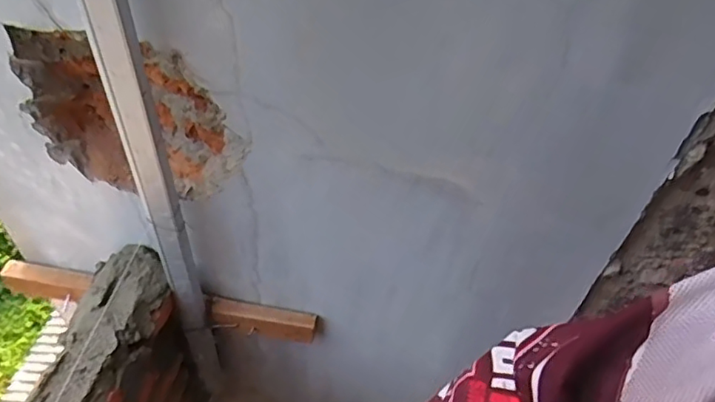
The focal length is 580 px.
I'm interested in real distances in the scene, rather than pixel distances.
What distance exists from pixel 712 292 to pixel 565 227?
385mm

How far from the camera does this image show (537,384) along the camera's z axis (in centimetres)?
33.8

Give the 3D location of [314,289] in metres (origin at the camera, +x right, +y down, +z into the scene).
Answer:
(-0.065, 0.135, 0.877)

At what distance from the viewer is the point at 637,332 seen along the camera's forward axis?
0.316 meters

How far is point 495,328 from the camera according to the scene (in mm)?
852

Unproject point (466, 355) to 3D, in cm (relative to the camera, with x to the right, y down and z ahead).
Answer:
(17.6, 24.8, 92.6)

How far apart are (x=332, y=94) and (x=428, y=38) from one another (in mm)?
121

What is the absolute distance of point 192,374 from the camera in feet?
3.389

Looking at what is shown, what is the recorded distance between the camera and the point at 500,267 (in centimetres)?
74.5

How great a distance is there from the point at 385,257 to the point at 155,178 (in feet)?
1.037

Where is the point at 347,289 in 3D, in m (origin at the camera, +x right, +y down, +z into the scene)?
(-0.015, 0.132, 0.861)

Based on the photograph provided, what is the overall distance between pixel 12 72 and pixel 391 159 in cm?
42.9

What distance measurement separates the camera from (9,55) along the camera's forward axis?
614 mm

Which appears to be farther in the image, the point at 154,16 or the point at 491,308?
the point at 491,308

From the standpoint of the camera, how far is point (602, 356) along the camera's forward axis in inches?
12.76

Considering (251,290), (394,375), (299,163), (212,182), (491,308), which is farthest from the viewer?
(394,375)

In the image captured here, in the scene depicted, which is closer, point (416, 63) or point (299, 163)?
point (416, 63)

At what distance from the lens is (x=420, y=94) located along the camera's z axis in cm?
55.9

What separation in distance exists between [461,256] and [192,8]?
1.444ft

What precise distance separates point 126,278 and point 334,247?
30.0cm

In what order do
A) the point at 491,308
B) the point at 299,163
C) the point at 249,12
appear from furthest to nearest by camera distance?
the point at 491,308 > the point at 299,163 > the point at 249,12

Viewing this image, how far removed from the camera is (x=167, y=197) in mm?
675

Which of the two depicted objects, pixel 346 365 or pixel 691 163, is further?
pixel 346 365
